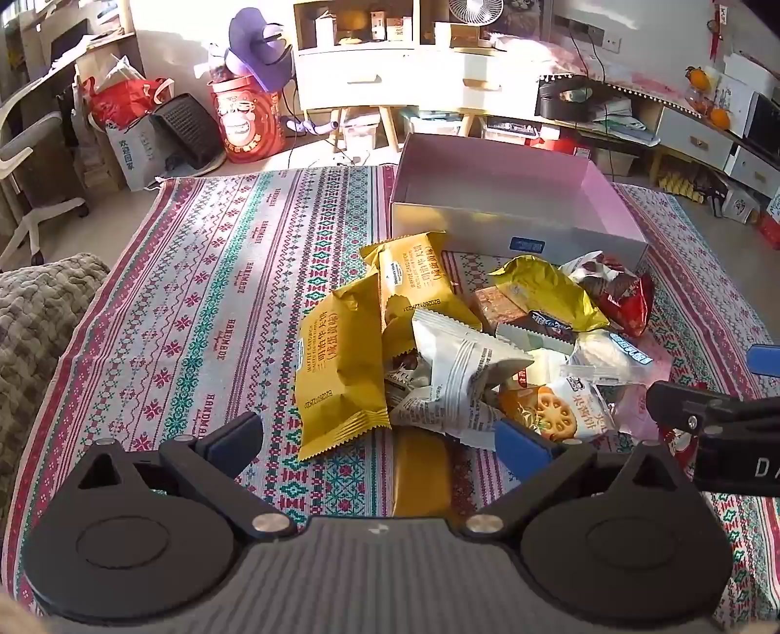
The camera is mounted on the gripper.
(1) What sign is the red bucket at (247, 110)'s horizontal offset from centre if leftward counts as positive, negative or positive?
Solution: Positive
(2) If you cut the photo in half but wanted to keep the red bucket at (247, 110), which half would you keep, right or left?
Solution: Left
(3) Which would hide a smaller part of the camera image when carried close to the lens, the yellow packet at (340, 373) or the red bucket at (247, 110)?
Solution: The yellow packet
